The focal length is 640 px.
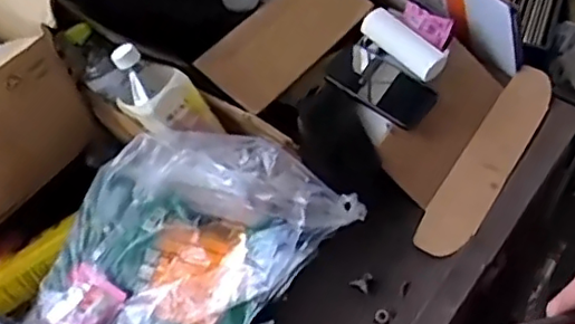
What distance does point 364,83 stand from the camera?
964 millimetres

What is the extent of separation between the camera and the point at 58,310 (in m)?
0.845

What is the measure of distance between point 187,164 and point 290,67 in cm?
27.0

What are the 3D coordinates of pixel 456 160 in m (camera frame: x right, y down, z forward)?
(0.249, -0.002, 0.923)

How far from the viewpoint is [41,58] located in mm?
832

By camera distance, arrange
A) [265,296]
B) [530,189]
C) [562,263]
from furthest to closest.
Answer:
1. [562,263]
2. [530,189]
3. [265,296]

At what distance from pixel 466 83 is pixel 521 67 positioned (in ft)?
0.395

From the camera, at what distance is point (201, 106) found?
0.870m

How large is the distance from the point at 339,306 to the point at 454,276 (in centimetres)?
15.7

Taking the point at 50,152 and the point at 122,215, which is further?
the point at 50,152

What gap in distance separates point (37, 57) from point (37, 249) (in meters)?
0.248

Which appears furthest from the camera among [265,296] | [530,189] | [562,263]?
[562,263]

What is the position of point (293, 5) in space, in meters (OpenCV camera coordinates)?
(0.011, -0.243, 0.985)

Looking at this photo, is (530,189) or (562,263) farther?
(562,263)

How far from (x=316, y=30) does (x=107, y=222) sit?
1.359 ft

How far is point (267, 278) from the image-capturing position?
80.4 cm

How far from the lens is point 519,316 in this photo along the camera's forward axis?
157.2 cm

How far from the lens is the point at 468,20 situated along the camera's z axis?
1007mm

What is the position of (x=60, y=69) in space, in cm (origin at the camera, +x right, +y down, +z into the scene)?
(-28.4, -12.0, 86.0)

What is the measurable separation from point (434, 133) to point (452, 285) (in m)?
0.221

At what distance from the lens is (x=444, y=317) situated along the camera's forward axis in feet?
2.666

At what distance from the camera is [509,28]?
928 millimetres
